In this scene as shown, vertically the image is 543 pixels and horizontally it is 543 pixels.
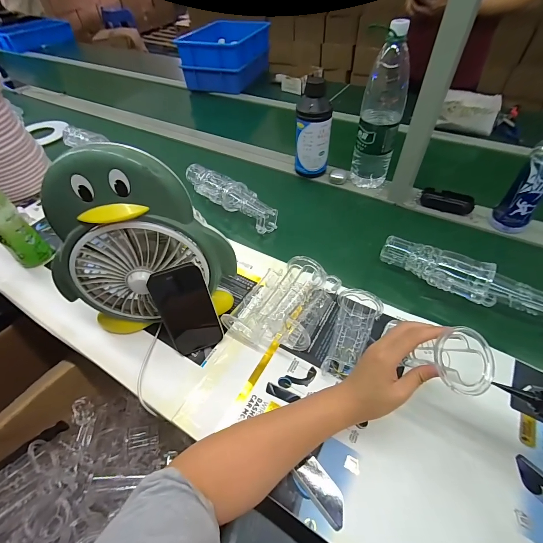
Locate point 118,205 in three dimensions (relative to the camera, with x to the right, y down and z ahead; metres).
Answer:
(-0.185, -0.080, 0.353)

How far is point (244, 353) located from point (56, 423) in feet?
1.58

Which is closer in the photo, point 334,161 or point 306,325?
point 306,325

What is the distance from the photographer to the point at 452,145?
93.9 centimetres

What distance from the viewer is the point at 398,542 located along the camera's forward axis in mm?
324

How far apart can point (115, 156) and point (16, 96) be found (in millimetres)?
1444

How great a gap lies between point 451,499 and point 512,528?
6.2 cm

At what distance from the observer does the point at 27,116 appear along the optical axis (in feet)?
3.79

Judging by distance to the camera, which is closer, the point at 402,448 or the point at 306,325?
the point at 402,448

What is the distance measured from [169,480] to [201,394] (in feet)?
0.47

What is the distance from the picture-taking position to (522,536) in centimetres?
32.1

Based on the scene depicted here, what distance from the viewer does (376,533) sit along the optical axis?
330mm

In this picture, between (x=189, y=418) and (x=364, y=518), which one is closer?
(x=364, y=518)

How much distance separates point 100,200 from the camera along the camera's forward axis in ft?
1.14

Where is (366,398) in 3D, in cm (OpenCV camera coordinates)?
(10.7, 14.2, 32.7)

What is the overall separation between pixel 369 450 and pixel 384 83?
0.66 m

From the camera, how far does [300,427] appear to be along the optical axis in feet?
1.13

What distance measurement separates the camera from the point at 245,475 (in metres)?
0.33

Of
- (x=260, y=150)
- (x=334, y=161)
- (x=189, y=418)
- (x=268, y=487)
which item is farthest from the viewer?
(x=334, y=161)

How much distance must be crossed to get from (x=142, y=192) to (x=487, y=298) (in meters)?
0.53

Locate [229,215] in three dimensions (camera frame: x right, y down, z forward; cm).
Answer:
(-10.5, -13.9, 73.4)

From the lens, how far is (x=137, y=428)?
692 mm

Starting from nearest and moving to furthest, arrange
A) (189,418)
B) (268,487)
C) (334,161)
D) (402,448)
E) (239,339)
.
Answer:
(268,487), (402,448), (189,418), (239,339), (334,161)
